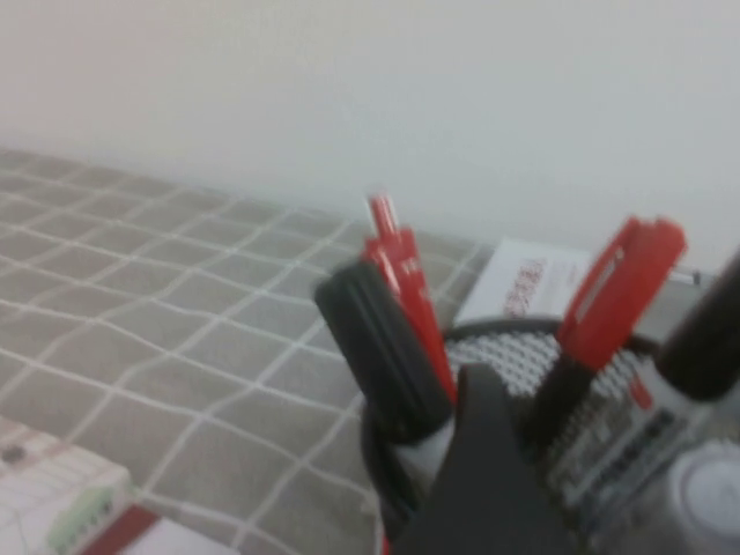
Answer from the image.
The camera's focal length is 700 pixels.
From the lens, the red pen near (399,279) is about 166mm away.
The camera sees the black-capped marker near (382,348) at a depth of 141mm.
The actual distance between the red pen near (399,279) and the black-capped marker near (382,348) is close to 29mm.
Between the spot at pixel (148,276) and the spot at pixel (537,184), the distance is 231mm.
As the crow flies, the spot at pixel (148,228) to the spot at pixel (635,123) is 294mm.
